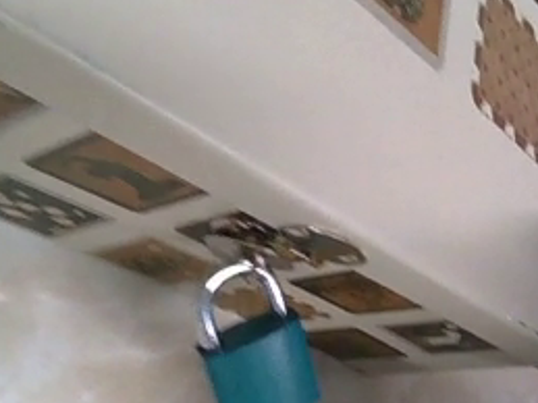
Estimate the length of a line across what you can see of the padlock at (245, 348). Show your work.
Actual size ≈ 2.3 cm
Opposite edges: (205, 363), (303, 328)
Size in pixels = √((303 - 205)² + (363 - 328)²) = 104 px
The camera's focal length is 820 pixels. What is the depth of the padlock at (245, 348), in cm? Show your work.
Distance from the camera = focal length × actual size / size in pixels = 820 × 2.3 / 104 = 18.1 cm
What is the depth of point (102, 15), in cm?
11.8
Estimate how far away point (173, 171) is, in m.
0.146
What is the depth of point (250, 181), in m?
0.144
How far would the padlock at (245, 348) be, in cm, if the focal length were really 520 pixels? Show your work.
Distance from the camera = focal length × actual size / size in pixels = 520 × 2.3 / 104 = 11.5 cm
